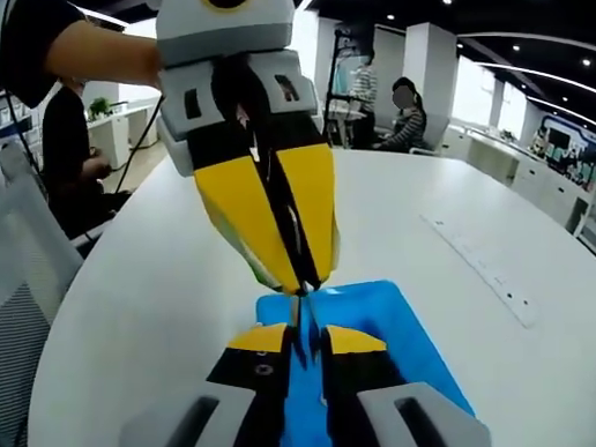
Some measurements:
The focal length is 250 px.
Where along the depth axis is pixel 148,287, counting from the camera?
Pixel 148,287 sits about 238 millimetres away.
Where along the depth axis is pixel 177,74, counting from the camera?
Pixel 177,74 sits about 100 millimetres away.
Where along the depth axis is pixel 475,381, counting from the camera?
Pixel 475,381 sits about 149 millimetres away.
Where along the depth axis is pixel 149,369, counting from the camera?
Pixel 149,369 sits about 157 millimetres away.
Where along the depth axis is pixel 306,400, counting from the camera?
Pixel 306,400 sits about 153 millimetres away.
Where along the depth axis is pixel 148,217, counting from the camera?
Pixel 148,217 sits about 361 millimetres away.
